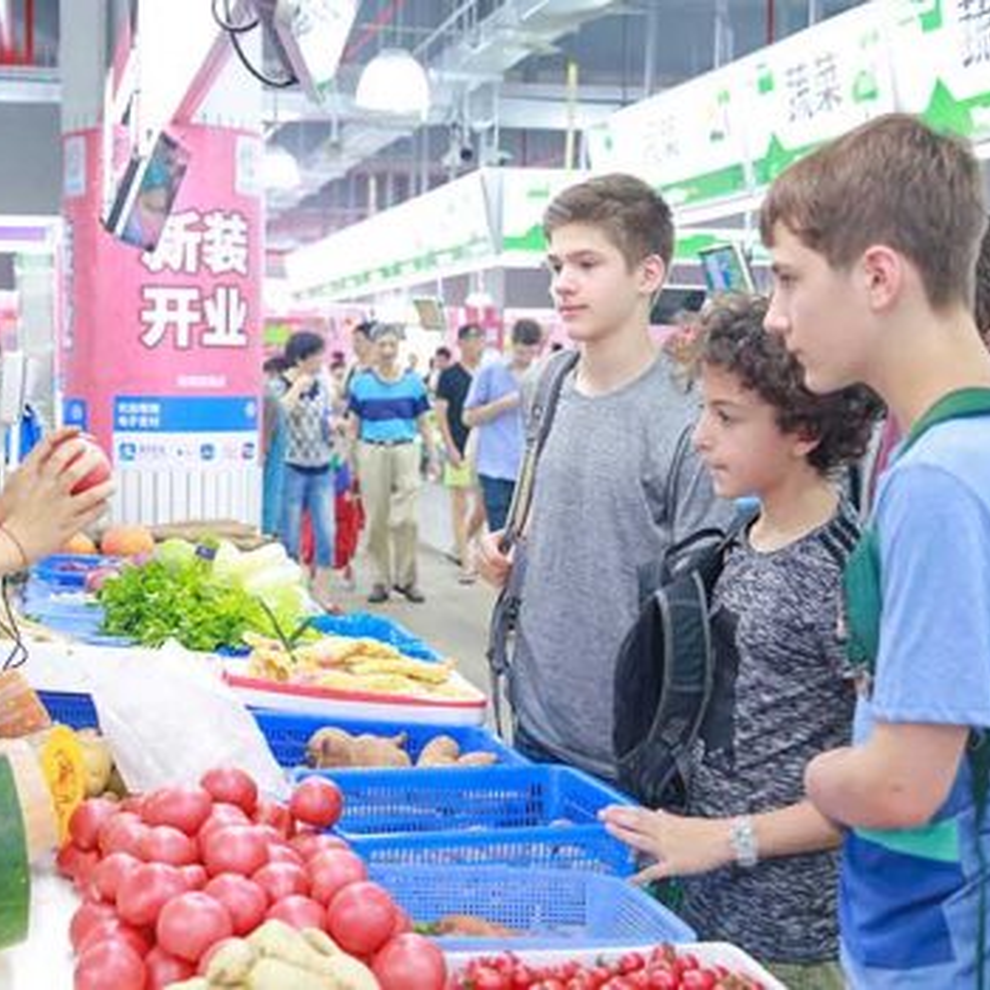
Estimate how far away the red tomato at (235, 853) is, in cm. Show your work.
Endpoints: (201, 850), (268, 850)
Actual span ~ 9.2 cm
Span in pixels = 268 - 201 = 67 px
Focal length ~ 1540 px
Distance = focal length * actual span / span in pixels = 1540 * 9.2 / 67 = 211.5 cm
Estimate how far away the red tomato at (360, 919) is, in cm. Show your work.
Endpoints: (336, 942), (388, 892)
Actual span ~ 9.2 cm
Span in pixels = sqrt((388 - 336)**2 + (942 - 892)**2) = 72 px
Distance = focal length * actual span / span in pixels = 1540 * 9.2 / 72 = 196.8 cm
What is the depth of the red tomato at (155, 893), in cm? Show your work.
Endpoints: (178, 868), (125, 923)
Actual span ~ 10.0 cm
Span in pixels = sqrt((178 - 125)**2 + (923 - 868)**2) = 76 px
Distance = focal length * actual span / span in pixels = 1540 * 10.0 / 76 = 202.6 cm
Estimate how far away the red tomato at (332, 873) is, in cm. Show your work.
Endpoints: (309, 894), (363, 862)
Actual span ~ 8.5 cm
Span in pixels = sqrt((363 - 309)**2 + (894 - 862)**2) = 63 px
Distance = focal length * actual span / span in pixels = 1540 * 8.5 / 63 = 207.8 cm
